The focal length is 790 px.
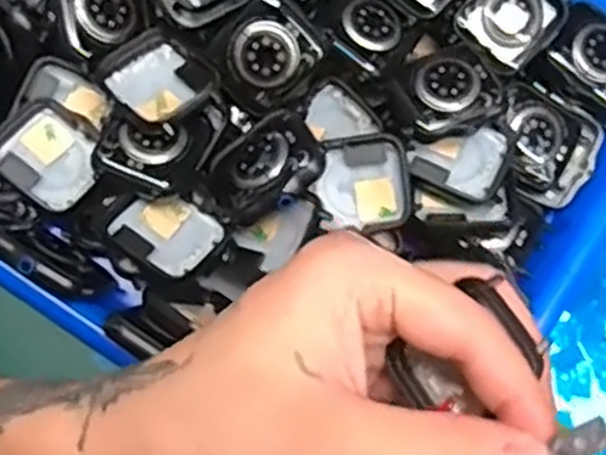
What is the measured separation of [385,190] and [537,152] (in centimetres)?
7.0

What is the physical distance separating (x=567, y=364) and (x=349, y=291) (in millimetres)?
160

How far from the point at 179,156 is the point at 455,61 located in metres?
0.115

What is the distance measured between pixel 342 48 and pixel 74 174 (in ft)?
0.392

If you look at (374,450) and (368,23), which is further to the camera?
(368,23)

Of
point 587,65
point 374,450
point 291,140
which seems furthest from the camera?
point 587,65

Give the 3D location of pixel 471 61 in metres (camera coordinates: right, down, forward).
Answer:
(0.067, -0.066, 0.316)

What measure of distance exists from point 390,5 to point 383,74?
31mm

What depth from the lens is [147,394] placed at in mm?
209

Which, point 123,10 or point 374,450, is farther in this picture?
point 123,10

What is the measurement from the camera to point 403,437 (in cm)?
18.7

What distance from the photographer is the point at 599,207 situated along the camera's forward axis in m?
0.320

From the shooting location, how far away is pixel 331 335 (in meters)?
0.206

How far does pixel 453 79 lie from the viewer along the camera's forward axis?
1.023 feet

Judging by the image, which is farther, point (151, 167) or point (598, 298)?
point (598, 298)

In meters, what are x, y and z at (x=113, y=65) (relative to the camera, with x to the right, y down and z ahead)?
(-0.074, -0.064, 0.319)

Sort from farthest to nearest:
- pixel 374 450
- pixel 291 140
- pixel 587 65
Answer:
pixel 587 65, pixel 291 140, pixel 374 450

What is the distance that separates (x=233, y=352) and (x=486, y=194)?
149 millimetres

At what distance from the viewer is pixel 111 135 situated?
0.307m

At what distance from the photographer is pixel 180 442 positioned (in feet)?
0.661

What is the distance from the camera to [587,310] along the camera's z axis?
1.092 feet

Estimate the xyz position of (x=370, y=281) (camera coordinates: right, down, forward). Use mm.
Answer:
(18, 15, 211)

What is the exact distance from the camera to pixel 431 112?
0.308 m
